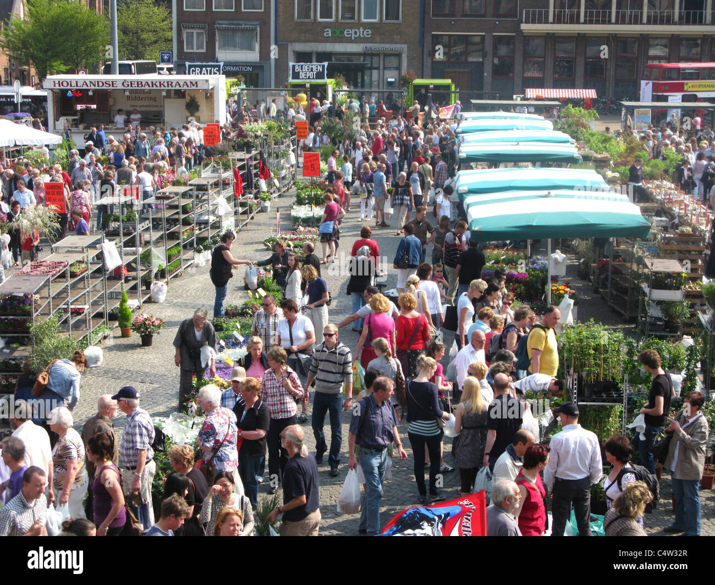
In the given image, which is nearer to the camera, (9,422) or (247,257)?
(9,422)

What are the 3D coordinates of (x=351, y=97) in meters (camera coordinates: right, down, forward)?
(-0.27, -9.11, 40.22)

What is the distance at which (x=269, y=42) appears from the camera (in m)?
56.6

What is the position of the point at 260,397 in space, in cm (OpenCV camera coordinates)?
(-94, 103, 841)

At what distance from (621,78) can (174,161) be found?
38593 millimetres

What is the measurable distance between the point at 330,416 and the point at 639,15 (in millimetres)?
53008

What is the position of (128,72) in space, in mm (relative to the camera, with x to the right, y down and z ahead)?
(-11496, -11053, 43438)

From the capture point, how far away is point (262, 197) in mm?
24312

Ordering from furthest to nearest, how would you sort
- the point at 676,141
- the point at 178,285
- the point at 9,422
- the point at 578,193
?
the point at 676,141
the point at 178,285
the point at 578,193
the point at 9,422

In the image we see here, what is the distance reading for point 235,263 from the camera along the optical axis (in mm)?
14078

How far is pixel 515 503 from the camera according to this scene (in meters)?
6.19

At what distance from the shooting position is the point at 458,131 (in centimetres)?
2316

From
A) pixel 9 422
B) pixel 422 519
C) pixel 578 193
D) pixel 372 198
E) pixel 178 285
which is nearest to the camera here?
pixel 422 519

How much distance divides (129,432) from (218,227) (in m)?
12.6

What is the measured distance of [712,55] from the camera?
55938 millimetres

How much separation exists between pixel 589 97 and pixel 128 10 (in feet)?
114

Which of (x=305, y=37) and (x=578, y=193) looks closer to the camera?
(x=578, y=193)

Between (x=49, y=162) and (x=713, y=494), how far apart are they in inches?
854

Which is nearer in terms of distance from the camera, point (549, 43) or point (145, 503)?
point (145, 503)

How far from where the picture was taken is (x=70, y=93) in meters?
32.0

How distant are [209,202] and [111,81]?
48.9 ft

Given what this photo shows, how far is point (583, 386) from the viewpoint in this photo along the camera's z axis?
8914mm

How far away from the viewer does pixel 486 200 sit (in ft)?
44.6
